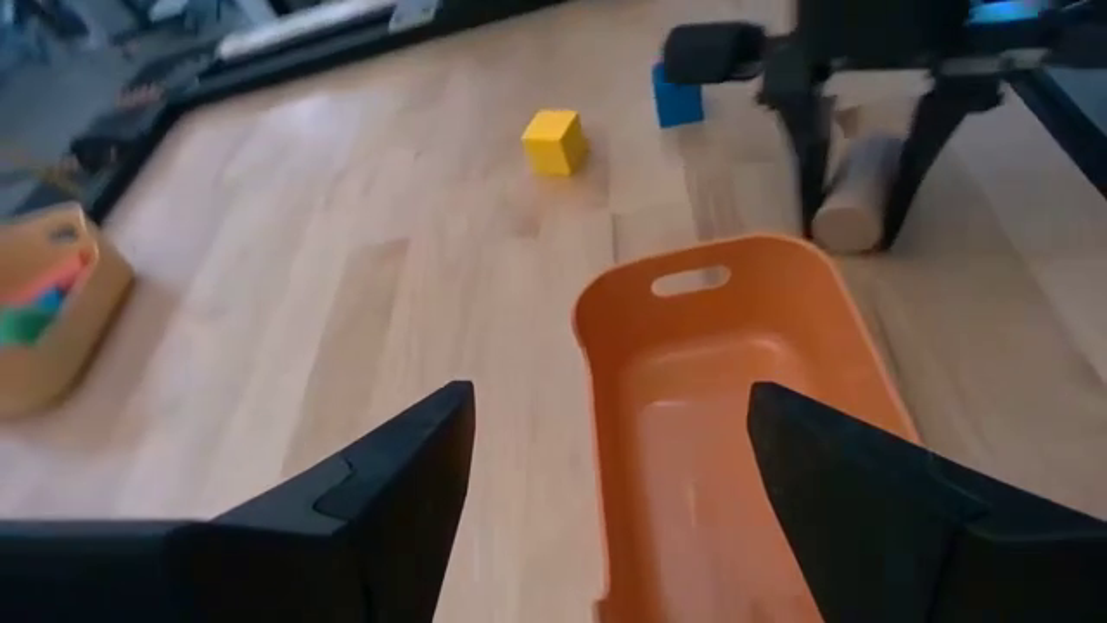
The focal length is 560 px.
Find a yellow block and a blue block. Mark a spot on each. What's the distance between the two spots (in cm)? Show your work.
Yellow block: pixel (556, 144), depth ≈ 36.8 cm
Blue block: pixel (678, 97), depth ≈ 36.9 cm
Gap across the image ≈ 8.7 cm
Depth gap = 36.9 - 36.8 = 0.1 cm
Total distance = √(gap across the image² + depth gap²) = √(8.7² + 0.1²) = 8.7 cm
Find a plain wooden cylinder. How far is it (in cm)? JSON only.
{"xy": [848, 227], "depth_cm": 27.2}
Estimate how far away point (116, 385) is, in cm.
37.7
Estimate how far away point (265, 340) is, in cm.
36.6
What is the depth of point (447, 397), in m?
0.097
